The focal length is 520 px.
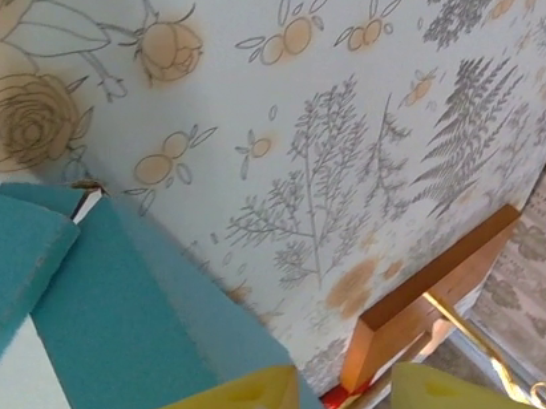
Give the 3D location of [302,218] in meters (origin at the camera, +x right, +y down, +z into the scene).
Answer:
(0.014, 0.006, 0.242)

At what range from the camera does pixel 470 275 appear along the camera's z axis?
503 millimetres

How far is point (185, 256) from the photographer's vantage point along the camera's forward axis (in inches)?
8.03

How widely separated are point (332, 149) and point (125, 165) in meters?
0.095

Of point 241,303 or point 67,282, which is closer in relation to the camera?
point 67,282

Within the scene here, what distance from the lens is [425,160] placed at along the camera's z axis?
29.3 cm

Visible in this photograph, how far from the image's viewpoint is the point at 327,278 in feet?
1.021

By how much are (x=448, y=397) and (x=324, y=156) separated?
15.4 cm

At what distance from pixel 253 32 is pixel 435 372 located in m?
0.109

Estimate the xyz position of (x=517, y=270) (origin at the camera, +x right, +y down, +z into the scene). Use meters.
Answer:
(0.328, 0.089, 0.661)

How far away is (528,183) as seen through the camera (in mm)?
498

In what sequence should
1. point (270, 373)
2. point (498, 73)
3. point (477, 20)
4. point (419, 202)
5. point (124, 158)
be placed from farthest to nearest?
point (419, 202), point (498, 73), point (477, 20), point (124, 158), point (270, 373)

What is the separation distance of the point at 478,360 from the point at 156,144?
797 millimetres

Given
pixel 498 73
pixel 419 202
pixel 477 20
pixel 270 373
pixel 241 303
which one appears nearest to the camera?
pixel 270 373

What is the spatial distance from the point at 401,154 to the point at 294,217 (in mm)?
72

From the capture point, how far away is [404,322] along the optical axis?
44.0 cm

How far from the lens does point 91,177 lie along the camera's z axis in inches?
5.93

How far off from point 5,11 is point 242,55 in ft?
0.210

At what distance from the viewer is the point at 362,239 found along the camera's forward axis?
307 millimetres

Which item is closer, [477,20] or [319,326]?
[477,20]

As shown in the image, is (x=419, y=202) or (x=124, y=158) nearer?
(x=124, y=158)

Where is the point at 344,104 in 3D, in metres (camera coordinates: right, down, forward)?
(0.029, -0.040, 0.205)

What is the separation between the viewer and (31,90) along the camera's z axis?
12.4cm
